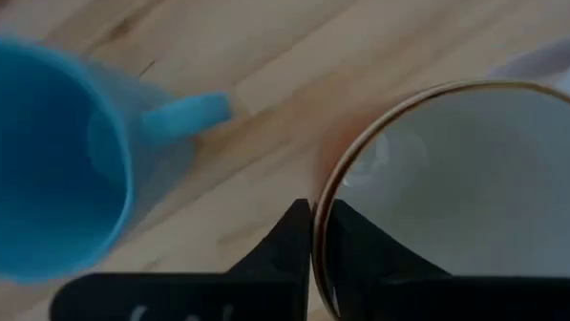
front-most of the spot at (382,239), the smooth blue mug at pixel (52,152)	The spot at (382,239)
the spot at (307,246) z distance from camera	7.4 cm
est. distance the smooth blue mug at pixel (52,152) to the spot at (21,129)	2.1 cm
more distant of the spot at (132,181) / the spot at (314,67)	The spot at (314,67)
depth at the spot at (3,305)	23.0 cm
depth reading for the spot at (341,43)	18.8 cm
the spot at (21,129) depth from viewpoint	14.9 cm
